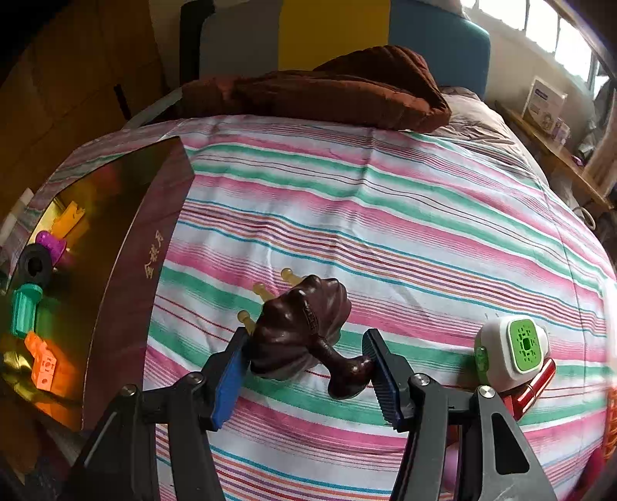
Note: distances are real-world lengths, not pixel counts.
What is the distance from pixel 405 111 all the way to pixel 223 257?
0.291 m

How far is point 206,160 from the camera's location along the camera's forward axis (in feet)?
0.845

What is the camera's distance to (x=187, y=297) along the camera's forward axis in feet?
0.529

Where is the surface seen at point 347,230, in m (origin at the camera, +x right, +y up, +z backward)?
(0.034, 0.033, -0.196)

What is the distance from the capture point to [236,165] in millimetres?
247

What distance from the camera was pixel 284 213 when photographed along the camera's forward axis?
20.6cm

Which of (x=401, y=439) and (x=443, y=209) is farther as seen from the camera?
(x=443, y=209)

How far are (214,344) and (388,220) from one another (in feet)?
0.573

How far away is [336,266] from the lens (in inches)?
7.00

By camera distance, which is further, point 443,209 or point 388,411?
point 443,209

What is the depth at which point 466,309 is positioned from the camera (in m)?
0.157

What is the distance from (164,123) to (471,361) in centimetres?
61.6

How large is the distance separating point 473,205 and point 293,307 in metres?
0.246

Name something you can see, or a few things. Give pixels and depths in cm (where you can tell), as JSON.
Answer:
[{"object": "brown cushion", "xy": [328, 89], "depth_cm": 26.6}, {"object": "box", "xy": [154, 247], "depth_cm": 15.7}, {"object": "red cylinder", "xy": [534, 387]}]

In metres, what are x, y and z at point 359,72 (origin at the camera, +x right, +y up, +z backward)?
(0.107, 0.400, -0.348)

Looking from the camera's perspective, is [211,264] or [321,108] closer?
[211,264]

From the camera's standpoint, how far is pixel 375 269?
0.178 meters

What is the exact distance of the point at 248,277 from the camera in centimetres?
17.1
